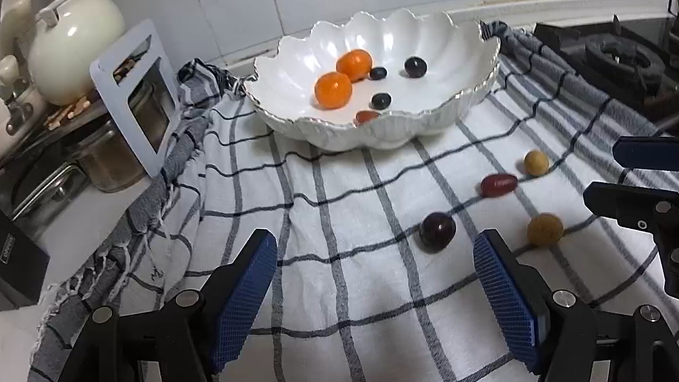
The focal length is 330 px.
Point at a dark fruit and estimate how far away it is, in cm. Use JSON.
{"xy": [438, 227], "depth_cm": 21.8}
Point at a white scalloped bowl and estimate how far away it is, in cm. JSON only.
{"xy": [459, 59], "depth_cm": 39.2}
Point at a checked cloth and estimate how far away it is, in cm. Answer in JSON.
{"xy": [374, 363], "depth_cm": 16.8}
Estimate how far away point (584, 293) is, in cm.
17.3
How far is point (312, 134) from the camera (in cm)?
26.8
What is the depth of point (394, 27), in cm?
45.4
